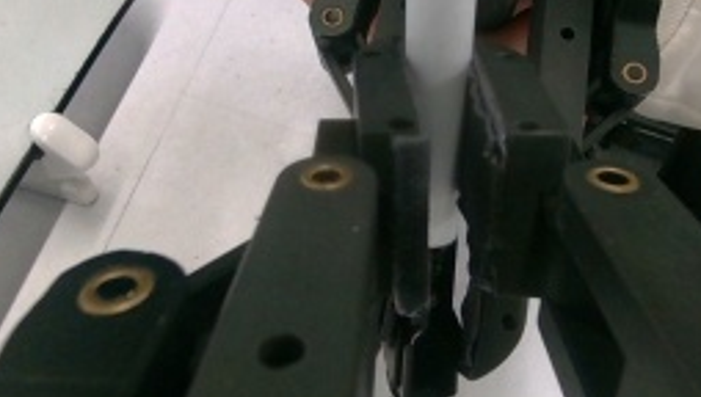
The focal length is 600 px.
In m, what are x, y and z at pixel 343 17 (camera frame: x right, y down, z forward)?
(-0.002, -0.046, 0.150)

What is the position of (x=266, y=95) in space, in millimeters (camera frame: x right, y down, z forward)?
(-39, -49, 285)

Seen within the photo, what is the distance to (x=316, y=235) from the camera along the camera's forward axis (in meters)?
0.068

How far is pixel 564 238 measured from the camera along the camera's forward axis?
74mm

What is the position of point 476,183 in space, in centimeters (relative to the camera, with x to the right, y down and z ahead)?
(2.0, -0.2, 9.5)

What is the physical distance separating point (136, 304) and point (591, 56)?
0.436 feet

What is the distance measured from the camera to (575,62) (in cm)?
14.1

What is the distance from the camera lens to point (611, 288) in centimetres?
6.0

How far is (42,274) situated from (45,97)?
58mm

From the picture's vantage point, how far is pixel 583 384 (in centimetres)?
7.4

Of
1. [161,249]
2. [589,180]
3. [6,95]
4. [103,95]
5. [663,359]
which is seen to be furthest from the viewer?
[103,95]

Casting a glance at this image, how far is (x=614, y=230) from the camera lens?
6.5 centimetres

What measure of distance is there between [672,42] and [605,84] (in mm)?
133

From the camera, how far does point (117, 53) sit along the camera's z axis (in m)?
0.270

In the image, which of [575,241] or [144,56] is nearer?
[575,241]

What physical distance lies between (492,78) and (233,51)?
22.2 centimetres

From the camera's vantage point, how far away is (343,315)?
2.23 inches

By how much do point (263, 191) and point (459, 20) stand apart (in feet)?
0.556

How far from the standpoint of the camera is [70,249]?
215 mm

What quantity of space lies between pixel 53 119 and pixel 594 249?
0.180m

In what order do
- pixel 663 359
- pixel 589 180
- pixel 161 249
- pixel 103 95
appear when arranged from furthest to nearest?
pixel 103 95 → pixel 161 249 → pixel 589 180 → pixel 663 359

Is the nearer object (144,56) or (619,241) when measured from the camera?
(619,241)
